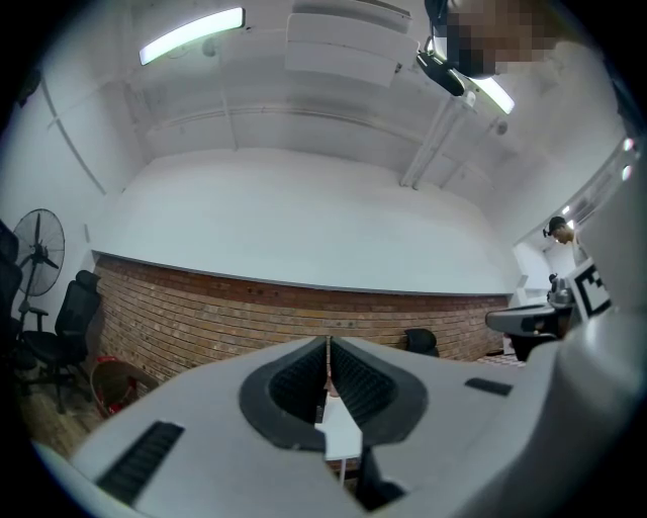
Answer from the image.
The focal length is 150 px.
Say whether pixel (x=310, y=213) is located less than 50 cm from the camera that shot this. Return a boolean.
false
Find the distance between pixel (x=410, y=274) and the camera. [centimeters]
Close to 108.4 cm.
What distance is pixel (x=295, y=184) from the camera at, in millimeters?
Roughly 1353 mm.
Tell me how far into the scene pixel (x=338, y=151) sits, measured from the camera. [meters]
About 1.639 m from the camera.
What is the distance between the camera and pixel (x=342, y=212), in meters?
Somewhere near 1.262 m.
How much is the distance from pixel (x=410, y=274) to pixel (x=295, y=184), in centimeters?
They're about 129.2 cm apart.
